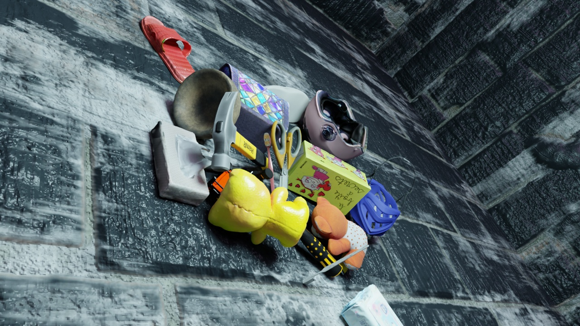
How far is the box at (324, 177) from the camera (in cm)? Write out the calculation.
Opposite edges: (293, 163), (361, 199)
Actual span across the line of sight ≈ 21.0 cm
Span in pixels = sqrt((361 - 293)^2 + (199 - 163)^2) = 77 px
Focal length ≈ 420 px
Distance = focal length * actual span / span in pixels = 420 * 21.0 / 77 = 114.5 cm
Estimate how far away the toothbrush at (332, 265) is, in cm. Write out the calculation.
Opposite edges: (302, 283), (369, 246)
Actual span across the line of sight ≈ 15.7 cm
Span in pixels = sqrt((369 - 302)^2 + (283 - 246)^2) = 77 px
Distance = focal length * actual span / span in pixels = 420 * 15.7 / 77 = 85.6 cm
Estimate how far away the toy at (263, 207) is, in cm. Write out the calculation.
Opposite edges: (221, 193), (303, 231)
Actual span across the line of sight ≈ 18.2 cm
Span in pixels = sqrt((303 - 221)^2 + (231 - 193)^2) = 90 px
Distance = focal length * actual span / span in pixels = 420 * 18.2 / 90 = 84.9 cm
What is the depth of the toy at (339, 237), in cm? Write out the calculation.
Opposite edges: (312, 212), (364, 256)
Actual span across the line of sight ≈ 17.3 cm
Span in pixels = sqrt((364 - 312)^2 + (256 - 212)^2) = 68 px
Distance = focal length * actual span / span in pixels = 420 * 17.3 / 68 = 106.9 cm
